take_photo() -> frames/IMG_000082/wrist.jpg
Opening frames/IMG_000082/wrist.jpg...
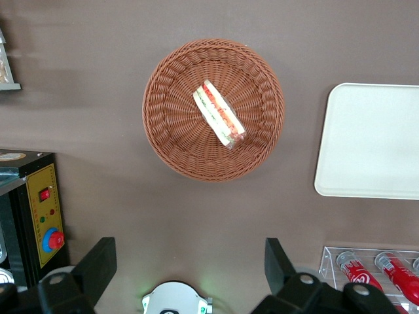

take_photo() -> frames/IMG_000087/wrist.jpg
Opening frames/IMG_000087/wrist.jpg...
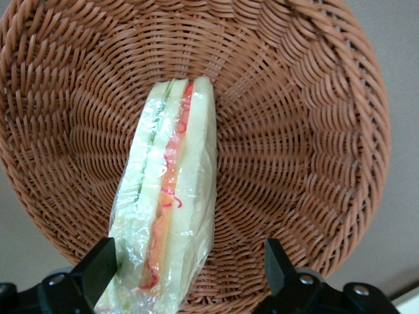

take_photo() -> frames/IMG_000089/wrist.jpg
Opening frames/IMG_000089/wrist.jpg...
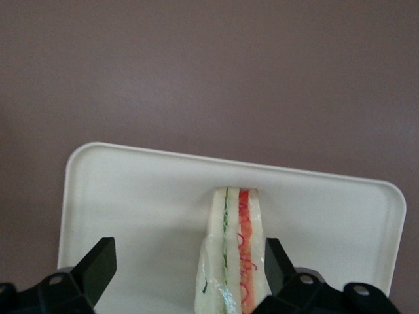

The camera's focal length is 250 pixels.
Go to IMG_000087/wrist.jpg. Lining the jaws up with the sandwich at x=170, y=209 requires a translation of 0.011 m to the left and 0.027 m up.
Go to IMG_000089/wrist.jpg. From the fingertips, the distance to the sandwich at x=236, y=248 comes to 0.074 m.
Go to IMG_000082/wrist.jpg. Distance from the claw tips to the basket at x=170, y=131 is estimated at 0.440 m.
